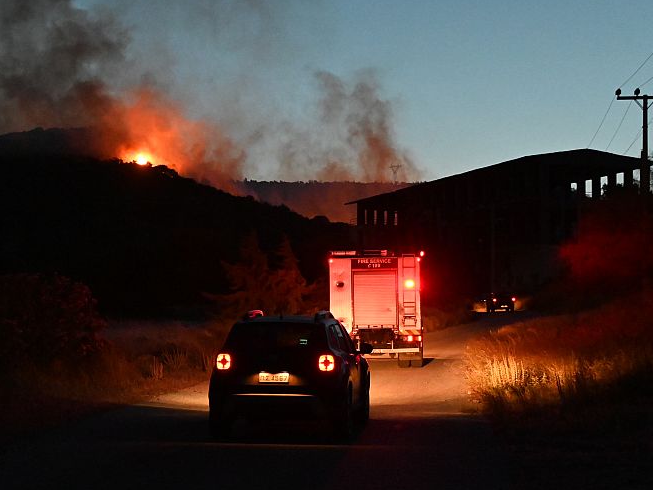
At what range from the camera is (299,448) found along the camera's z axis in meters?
13.7

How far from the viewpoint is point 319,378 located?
47.5 feet

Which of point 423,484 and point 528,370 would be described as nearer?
point 423,484

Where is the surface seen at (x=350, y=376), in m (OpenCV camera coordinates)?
(0.34, 1.87, 15.42)

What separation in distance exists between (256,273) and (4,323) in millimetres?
24357

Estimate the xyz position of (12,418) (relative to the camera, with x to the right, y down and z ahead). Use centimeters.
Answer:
(-469, 259, 1609)

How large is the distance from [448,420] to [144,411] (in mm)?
5270

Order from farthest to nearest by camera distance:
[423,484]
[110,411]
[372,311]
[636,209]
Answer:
[636,209]
[372,311]
[110,411]
[423,484]

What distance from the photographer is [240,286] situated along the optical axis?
145ft

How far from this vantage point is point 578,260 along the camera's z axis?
6258 centimetres

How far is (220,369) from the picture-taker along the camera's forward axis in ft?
48.1

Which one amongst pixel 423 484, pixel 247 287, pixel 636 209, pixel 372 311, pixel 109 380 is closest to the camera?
pixel 423 484

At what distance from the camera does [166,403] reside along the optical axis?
20.6 metres

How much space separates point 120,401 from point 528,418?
26.4 ft

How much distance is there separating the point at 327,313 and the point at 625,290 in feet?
131

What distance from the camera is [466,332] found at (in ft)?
150

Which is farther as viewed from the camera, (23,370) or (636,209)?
(636,209)

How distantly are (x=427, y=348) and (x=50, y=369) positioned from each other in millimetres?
19324

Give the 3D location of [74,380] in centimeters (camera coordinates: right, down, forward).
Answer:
(-500, 269, 2143)

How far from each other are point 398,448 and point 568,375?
737 cm

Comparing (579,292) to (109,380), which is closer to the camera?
(109,380)

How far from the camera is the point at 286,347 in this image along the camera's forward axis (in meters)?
14.6

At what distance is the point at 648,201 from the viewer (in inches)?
2093
